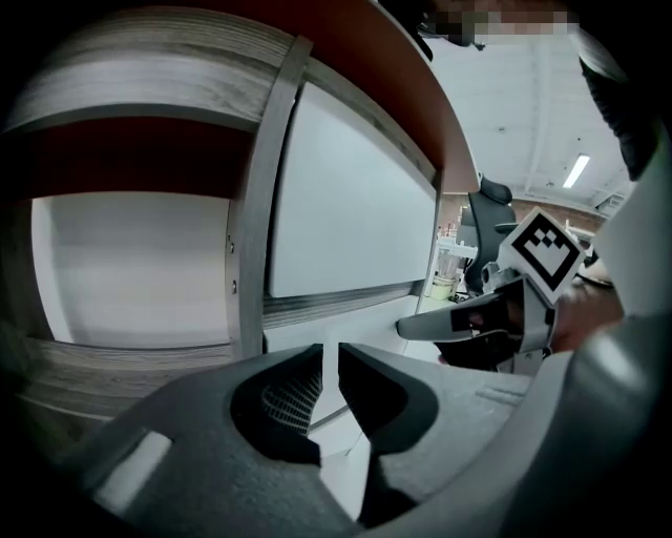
Q: What is the distance between the camera and point 335,125 (inches)? A rough figure will do. Digits only.
A: 3
Q: What is the distance between point 364,250 and point 416,223, measured point to point (inches)? A rough figure will do. Digits only.
A: 3
Q: How far back is point 416,223 relative to point 279,309, as seen by the camera (inches)? A rough figure will do. Digits only.
A: 2
Q: depth from camera for point 256,202
(in inches) A rough figure will do. Digits only.
A: 3
Q: Depth estimate for point 364,250, please. (in inches) A rough figure will do. Digits only.
A: 4
